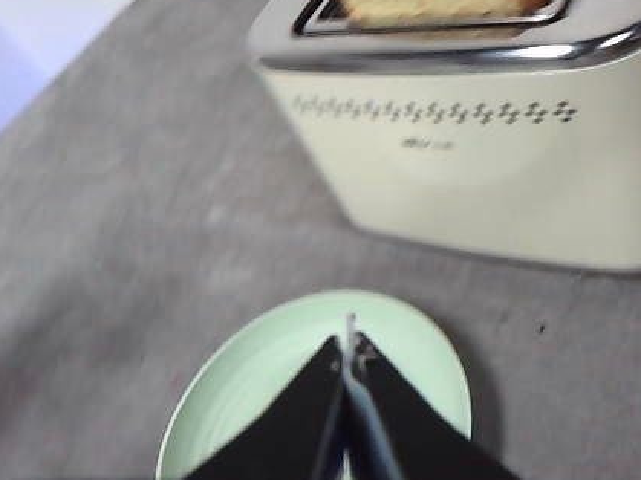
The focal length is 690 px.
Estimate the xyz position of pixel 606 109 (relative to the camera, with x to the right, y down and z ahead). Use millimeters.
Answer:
(131, -60, 310)

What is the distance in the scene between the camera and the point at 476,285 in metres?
0.46

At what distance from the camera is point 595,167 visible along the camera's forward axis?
13.37 inches

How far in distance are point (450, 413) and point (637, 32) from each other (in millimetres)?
226

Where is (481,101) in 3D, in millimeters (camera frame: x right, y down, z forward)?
(79, -68, 333)

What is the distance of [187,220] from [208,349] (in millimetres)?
152

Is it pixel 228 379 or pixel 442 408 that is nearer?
pixel 442 408

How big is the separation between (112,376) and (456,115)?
1.124 feet

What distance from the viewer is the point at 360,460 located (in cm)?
10.7

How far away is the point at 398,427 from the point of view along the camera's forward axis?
0.310ft

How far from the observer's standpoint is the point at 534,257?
0.42 m

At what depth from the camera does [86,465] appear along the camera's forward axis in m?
0.50

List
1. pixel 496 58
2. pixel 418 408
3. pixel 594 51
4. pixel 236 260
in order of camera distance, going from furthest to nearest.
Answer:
pixel 236 260, pixel 496 58, pixel 594 51, pixel 418 408

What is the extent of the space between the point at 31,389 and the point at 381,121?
37.4 cm

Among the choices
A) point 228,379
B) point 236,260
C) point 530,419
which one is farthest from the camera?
point 236,260

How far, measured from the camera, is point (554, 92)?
0.31 meters

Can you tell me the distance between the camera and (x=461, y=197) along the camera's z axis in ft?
1.33

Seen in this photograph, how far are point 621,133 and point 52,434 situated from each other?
44.3cm

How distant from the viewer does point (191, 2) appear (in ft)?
3.08

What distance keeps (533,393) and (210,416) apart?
0.20m

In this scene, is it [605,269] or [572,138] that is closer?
[572,138]

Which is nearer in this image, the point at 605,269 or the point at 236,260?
the point at 605,269

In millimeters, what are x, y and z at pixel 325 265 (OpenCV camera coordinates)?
(4, 19, 524)
